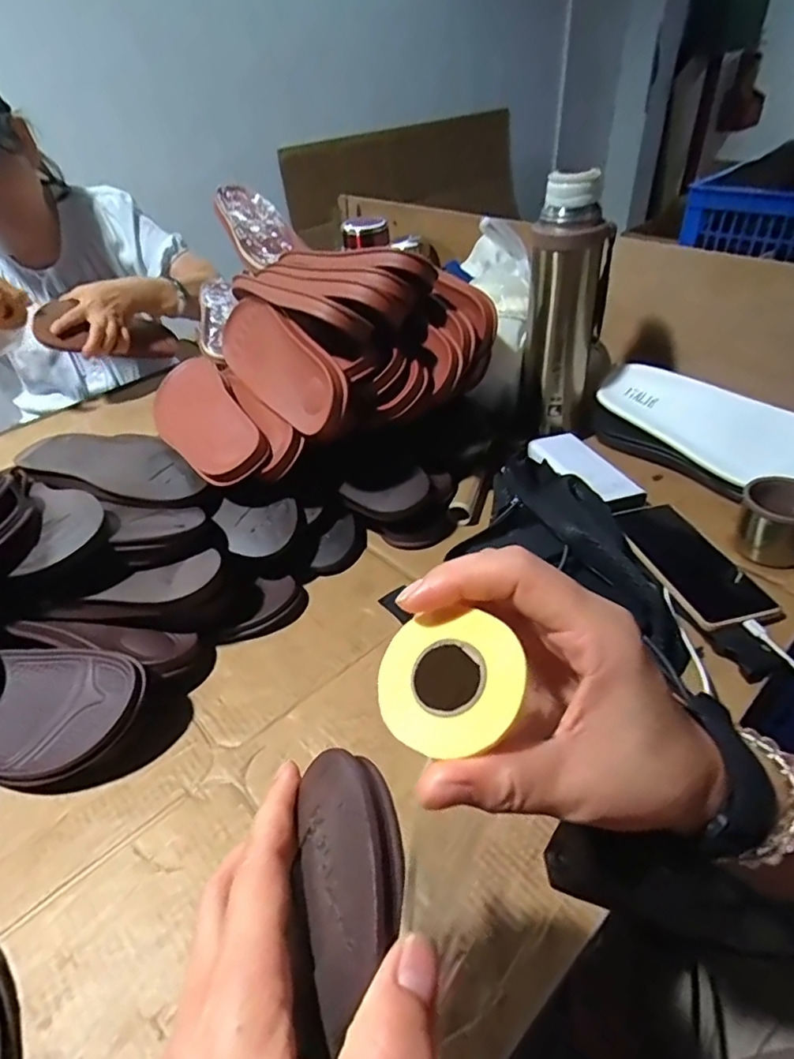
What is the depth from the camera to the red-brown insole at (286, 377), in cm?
58.0
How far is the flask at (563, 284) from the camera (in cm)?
65.7
